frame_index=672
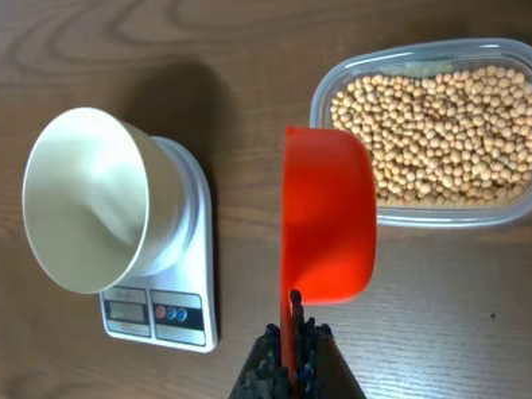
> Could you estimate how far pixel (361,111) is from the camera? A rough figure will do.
0.32 metres
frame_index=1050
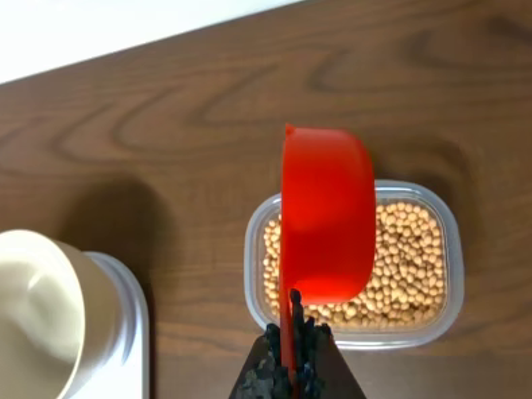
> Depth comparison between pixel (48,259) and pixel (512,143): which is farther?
Pixel (48,259)
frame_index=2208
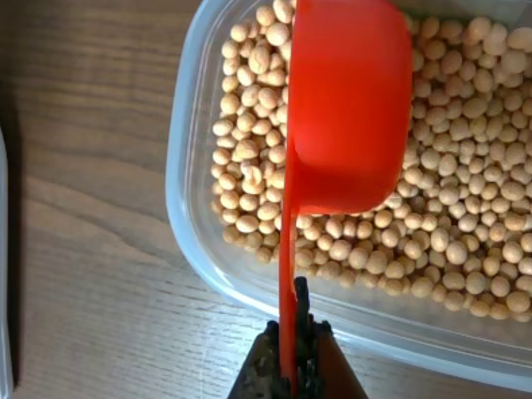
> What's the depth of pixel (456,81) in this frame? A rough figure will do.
0.13 metres
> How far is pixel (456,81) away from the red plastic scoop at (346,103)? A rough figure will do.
0.05 metres
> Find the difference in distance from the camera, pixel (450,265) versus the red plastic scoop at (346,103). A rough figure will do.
0.05 metres
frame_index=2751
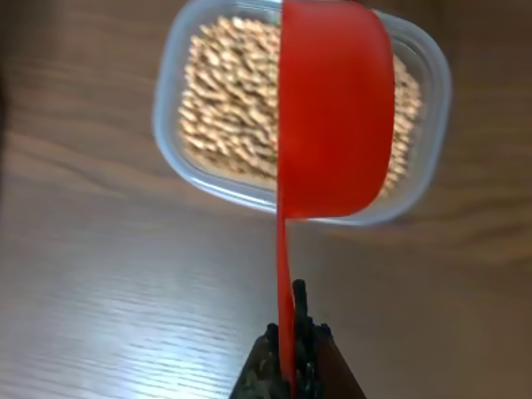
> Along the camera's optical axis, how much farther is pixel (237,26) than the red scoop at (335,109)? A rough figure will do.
0.16 metres
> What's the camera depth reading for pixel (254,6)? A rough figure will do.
0.25 metres
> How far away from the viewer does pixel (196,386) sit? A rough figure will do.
0.33 metres
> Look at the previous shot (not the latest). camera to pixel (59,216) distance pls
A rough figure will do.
0.25 metres
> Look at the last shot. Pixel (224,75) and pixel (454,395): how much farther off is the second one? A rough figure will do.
0.06 metres
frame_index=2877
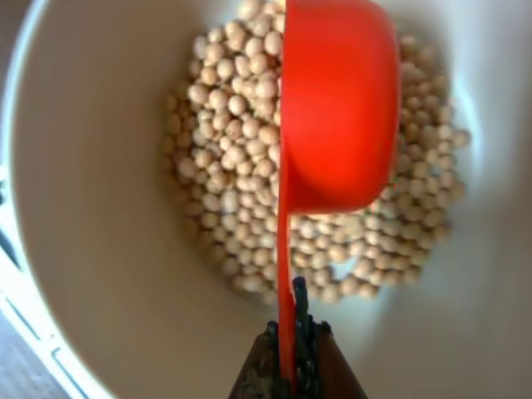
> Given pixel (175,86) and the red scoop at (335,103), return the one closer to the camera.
The red scoop at (335,103)
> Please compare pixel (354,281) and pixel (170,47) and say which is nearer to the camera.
Pixel (170,47)
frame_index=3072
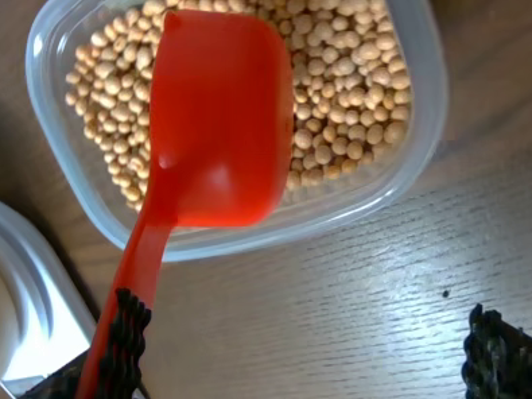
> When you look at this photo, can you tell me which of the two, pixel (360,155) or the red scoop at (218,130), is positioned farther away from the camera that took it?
Pixel (360,155)
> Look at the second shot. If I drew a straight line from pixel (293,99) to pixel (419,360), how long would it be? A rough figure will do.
0.27 metres
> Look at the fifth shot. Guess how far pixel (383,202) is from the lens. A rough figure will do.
0.16 metres
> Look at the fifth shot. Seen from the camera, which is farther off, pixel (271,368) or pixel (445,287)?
Pixel (445,287)
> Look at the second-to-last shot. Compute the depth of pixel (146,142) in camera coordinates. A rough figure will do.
0.15 metres
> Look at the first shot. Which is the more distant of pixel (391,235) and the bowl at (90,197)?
The bowl at (90,197)
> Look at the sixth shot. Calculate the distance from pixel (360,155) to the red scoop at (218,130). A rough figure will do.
0.06 metres
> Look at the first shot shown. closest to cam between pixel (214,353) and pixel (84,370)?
Pixel (214,353)
